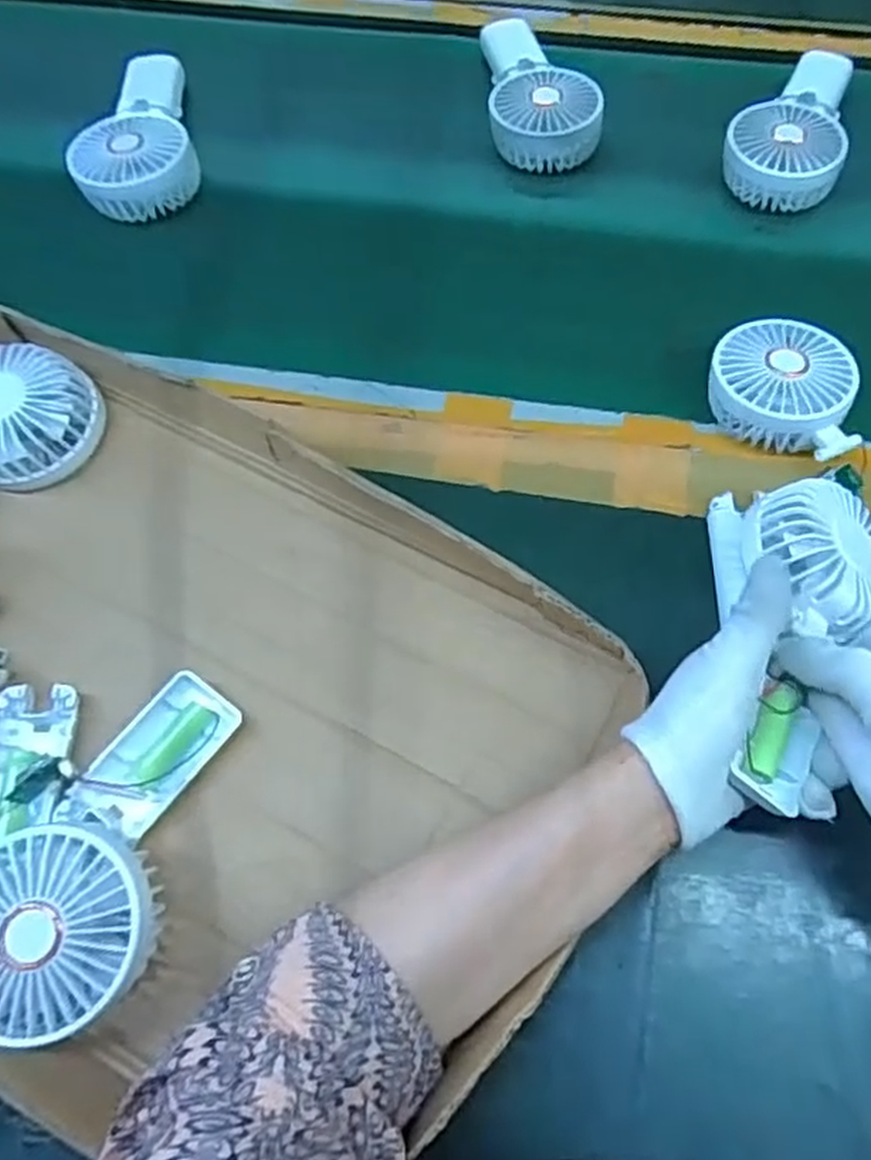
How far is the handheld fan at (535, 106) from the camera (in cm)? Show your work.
Edges: (520, 18), (521, 172)
Real size ≈ 12.8 cm
Apparent size = √((521 - 520)² + (172 - 18)²) = 154 px
Focal length ≈ 820 px
Distance = focal length × real size / apparent size = 820 × 12.8 / 154 = 68.2 cm
